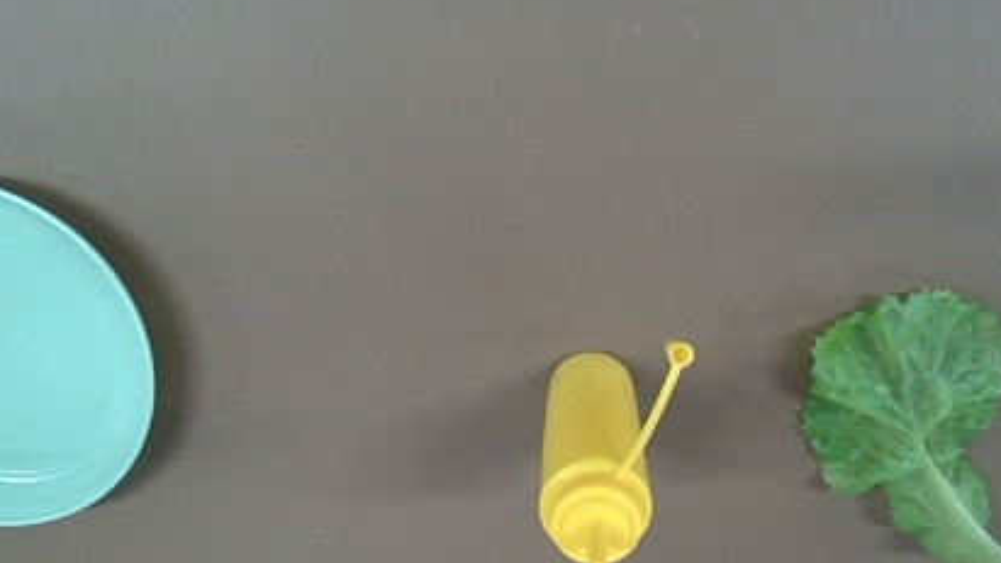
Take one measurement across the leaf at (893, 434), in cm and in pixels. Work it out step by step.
True size ≈ 9.6 cm
Edge pixels: (805, 437), (982, 432)
Size in pixels = √((982 - 805)² + (437 - 432)²) = 177 px
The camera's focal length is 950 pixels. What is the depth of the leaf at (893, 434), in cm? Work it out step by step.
Depth = focal length × true size / size in pixels = 950 × 9.6 / 177 = 51.5 cm
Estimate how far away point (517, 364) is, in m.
0.52
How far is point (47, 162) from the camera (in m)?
0.48
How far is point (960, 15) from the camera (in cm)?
45.2
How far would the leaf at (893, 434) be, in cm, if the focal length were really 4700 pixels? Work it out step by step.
Depth = focal length × true size / size in pixels = 4700 × 9.6 / 177 = 254.9 cm
